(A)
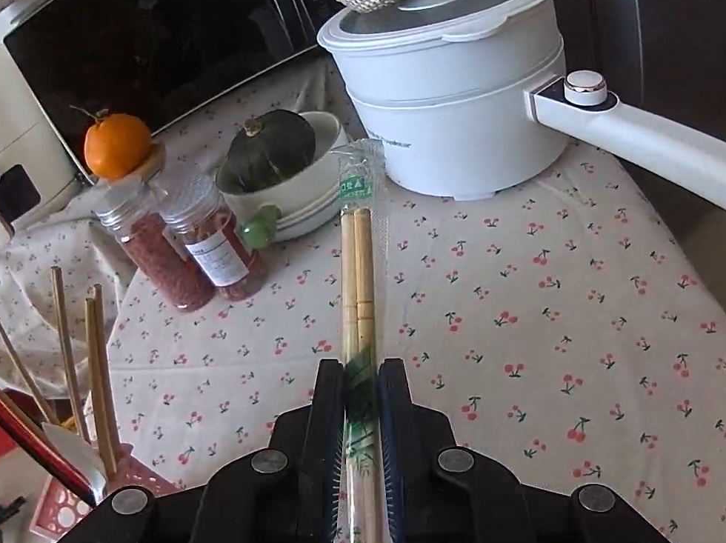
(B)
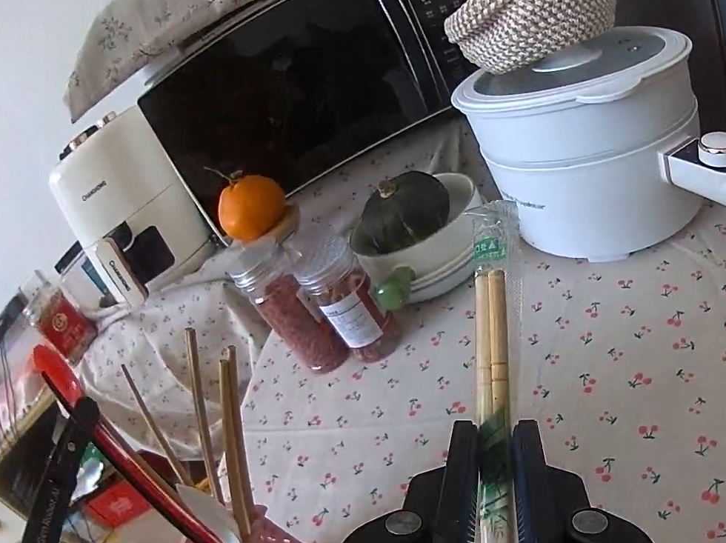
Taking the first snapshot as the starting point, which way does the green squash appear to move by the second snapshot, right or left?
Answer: Right
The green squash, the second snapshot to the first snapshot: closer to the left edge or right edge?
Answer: Left edge
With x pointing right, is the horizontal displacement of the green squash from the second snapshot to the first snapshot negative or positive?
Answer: Negative
